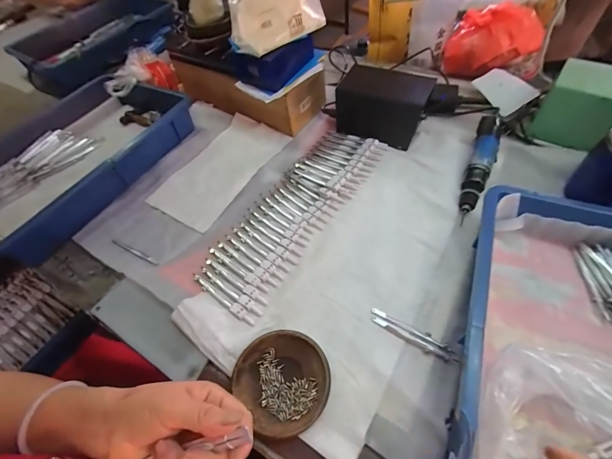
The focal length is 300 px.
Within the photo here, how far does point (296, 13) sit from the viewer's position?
0.497 meters

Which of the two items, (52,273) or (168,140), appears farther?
(168,140)

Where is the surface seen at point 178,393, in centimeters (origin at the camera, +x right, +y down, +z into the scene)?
(-10.9, 14.0, 25.7)

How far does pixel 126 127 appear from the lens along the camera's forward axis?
71.3cm

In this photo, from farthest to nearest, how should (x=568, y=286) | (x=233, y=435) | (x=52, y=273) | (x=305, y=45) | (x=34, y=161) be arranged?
1. (x=34, y=161)
2. (x=305, y=45)
3. (x=52, y=273)
4. (x=568, y=286)
5. (x=233, y=435)

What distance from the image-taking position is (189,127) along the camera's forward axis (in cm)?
67.3

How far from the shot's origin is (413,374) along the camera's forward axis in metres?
0.360

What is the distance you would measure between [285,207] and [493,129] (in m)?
0.404

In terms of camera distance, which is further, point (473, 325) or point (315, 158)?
point (315, 158)

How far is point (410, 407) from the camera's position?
340 mm

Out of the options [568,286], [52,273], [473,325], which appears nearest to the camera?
[473,325]

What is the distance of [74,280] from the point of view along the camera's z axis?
0.489 metres

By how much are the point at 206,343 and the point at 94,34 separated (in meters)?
1.294

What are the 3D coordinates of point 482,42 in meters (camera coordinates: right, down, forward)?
(0.363, -0.386, 0.618)

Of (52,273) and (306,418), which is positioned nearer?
(306,418)

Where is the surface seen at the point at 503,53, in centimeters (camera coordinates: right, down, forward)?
(39.9, -35.6, 60.8)

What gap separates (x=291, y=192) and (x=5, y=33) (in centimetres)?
162.2

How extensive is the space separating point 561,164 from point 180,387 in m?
0.645

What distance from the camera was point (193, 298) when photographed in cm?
42.8

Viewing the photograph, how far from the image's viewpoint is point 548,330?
0.377 m

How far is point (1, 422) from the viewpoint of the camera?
0.938 ft

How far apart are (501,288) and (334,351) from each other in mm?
241

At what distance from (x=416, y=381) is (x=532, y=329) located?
0.546 ft
